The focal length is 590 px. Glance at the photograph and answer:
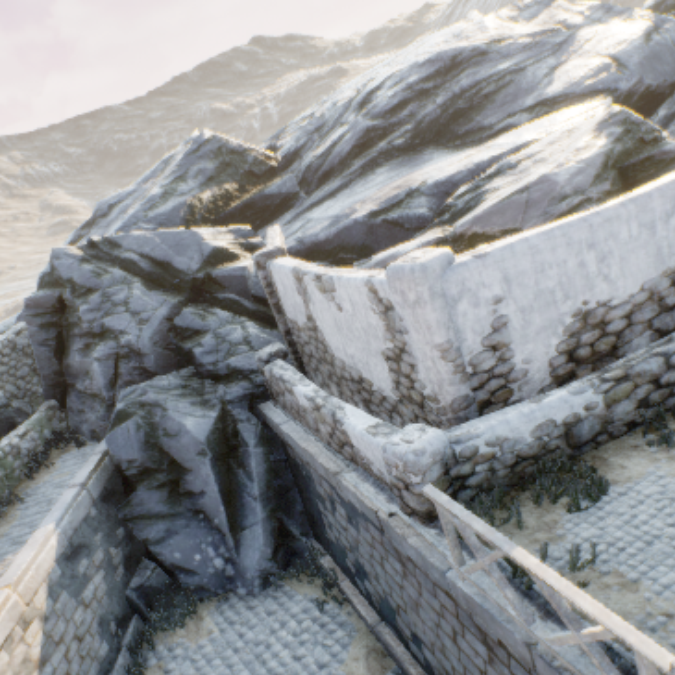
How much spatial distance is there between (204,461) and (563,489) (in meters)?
8.14

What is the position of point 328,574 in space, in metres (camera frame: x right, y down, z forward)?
(-0.21, 4.99, 12.18)

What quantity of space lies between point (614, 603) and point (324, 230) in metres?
13.2

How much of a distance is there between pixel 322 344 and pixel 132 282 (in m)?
6.56

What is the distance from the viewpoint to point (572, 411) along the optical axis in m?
7.93

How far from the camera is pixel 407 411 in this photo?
9.29 metres

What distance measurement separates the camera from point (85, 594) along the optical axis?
37.4 feet

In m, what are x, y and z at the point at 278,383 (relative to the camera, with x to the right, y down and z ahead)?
(-1.25, 0.99, 12.32)

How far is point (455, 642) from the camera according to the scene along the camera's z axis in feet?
25.4

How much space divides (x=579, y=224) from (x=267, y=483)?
862 centimetres

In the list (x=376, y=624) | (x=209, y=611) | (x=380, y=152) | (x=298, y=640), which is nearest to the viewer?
(x=376, y=624)

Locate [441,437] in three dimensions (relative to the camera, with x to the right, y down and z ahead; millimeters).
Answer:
(1314, 1290, 7541)

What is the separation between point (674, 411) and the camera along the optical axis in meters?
8.15

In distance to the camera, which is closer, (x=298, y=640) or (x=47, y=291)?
(x=298, y=640)

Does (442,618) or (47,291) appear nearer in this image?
(442,618)

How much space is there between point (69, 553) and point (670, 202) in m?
11.9

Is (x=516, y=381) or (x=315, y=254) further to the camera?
(x=315, y=254)

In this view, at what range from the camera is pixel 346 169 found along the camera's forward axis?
21083 millimetres

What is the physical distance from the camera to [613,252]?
319 inches

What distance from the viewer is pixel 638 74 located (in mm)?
17552

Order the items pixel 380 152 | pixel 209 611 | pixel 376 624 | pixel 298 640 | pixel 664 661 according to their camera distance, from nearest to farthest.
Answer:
pixel 664 661 < pixel 376 624 < pixel 298 640 < pixel 209 611 < pixel 380 152

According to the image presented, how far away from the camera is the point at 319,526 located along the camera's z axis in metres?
12.5

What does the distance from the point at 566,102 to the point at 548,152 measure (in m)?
6.12
